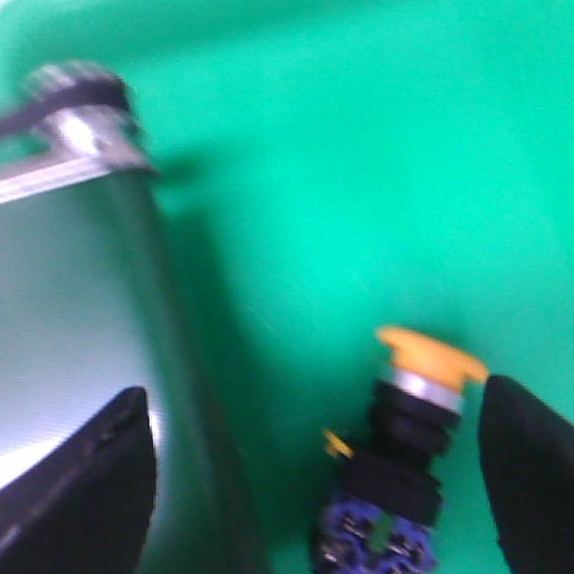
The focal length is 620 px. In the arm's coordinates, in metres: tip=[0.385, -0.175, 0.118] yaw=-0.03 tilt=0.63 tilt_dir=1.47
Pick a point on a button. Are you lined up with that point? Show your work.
Button: at (407, 451)
Going straight down, the gripper lands at: (311, 430)
Offset right in the image ≈ 0.028 m
Offset up in the image ≈ -0.007 m
Image right, in the arm's axes = (cos(yaw), sin(yaw)) = (cos(-0.03), sin(-0.03)) = (1.000, -0.030)
Image up, in the arm's axes = (-sin(yaw), cos(yaw)) = (0.030, 1.000)
Move = offset right × image right + offset up × image up = 0.028 × (1.000, -0.030) + (-0.007) × (0.030, 1.000) = (0.028, -0.008) m
Goal = tip + move = (0.385, -0.175) + (0.028, -0.008) = (0.413, -0.183) m
Length of the move = √(0.028² + (-0.008)²) = 0.029 m
Lined up (within 0.02 m)? 0.029 ≥ 0.02, so no
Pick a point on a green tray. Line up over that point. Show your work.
Green tray: at (417, 162)
Going straight down, the gripper lands at: (311, 430)
Offset right in the image ≈ 0.043 m
Offset up in the image ≈ 0.100 m
Image right, in the arm's axes = (cos(yaw), sin(yaw)) = (cos(-0.03), sin(-0.03)) = (1.000, -0.030)
Image up, in the arm's axes = (-sin(yaw), cos(yaw)) = (0.030, 1.000)
Move = offset right × image right + offset up × image up = 0.043 × (1.000, -0.030) + 0.100 × (0.030, 1.000) = (0.046, 0.099) m
Goal = tip + move = (0.385, -0.175) + (0.046, 0.099) = (0.431, -0.076) m
Length of the move = √(0.046² + 0.099²) = 0.109 m
Lined up to begin with (within 0.02 m)? 0.109 ≥ 0.02, so no
